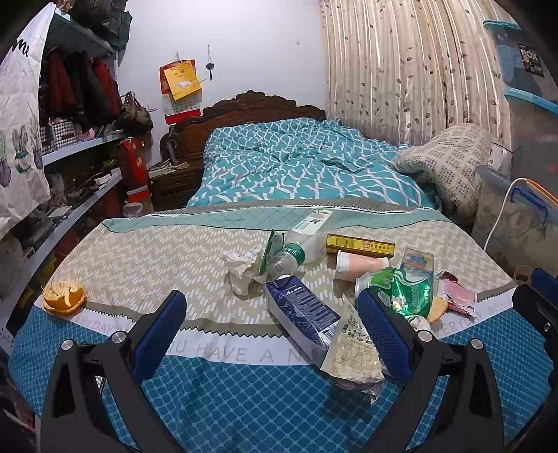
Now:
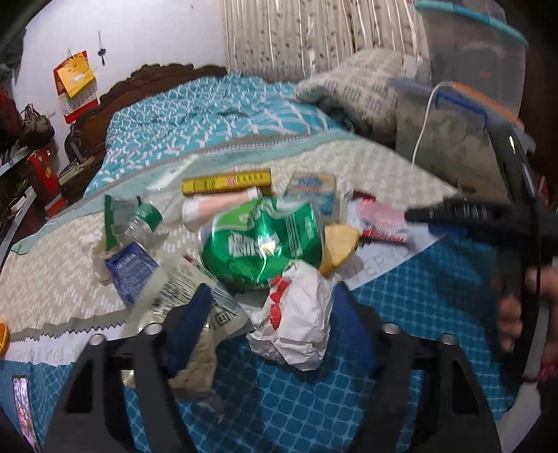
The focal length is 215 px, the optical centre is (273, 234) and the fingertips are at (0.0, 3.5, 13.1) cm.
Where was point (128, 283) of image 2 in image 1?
[302, 308]
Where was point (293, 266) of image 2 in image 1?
[416, 318]
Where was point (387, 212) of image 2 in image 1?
[462, 292]
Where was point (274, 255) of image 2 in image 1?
[402, 309]
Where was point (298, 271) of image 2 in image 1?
[420, 322]
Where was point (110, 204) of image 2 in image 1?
[271, 237]
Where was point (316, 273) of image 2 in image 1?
[429, 324]
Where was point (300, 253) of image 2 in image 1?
[419, 311]
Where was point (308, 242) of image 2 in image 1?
[424, 305]
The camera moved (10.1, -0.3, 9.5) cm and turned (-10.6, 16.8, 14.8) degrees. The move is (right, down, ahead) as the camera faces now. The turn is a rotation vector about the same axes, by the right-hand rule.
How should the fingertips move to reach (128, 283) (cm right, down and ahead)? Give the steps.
Same point in image 1: (302, 308)
Lens distortion: too large to triangulate
Depth by eye: about 15.0 cm
Right of the camera: about -12.4 cm
Down from the camera: about 4.2 cm
Offset = (right, down, depth) - fingertips = (-12.4, 4.2, 15.0) - (0.0, 3.5, 13.1) = (-12.4, 0.7, 1.9) cm
Is that point where the fingertips would close? no
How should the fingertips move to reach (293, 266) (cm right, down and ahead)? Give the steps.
Same point in image 1: (416, 318)
Lens distortion: too large to triangulate
Depth by eye: about 14.8 cm
Right of the camera = (x - centre x) * depth / focal length = (293 - 273) * 14.8 / 215 = 1.4 cm
Down from the camera = (y - centre y) * depth / focal length = (266 - 234) * 14.8 / 215 = 2.2 cm
Offset = (right, down, depth) - fingertips = (1.4, 2.2, 14.8) - (0.0, 3.5, 13.1) = (1.4, -1.3, 1.7) cm
Is that point where the fingertips would close? no
